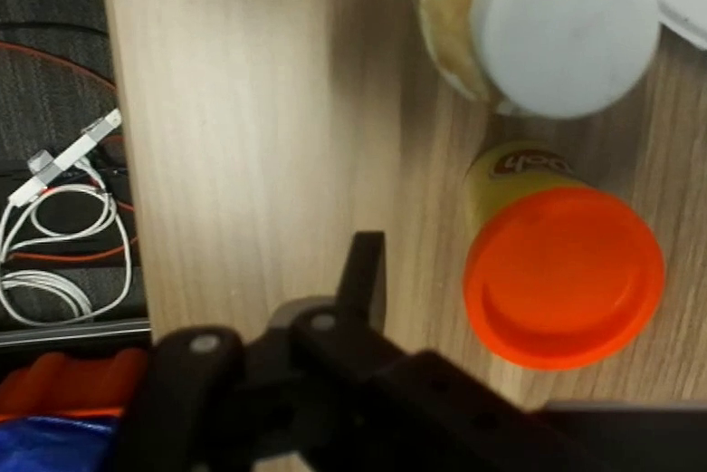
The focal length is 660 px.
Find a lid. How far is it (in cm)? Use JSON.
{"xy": [568, 296], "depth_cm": 17.1}
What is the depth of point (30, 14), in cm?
118.5
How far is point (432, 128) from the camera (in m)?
0.203
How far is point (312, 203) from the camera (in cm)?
20.9
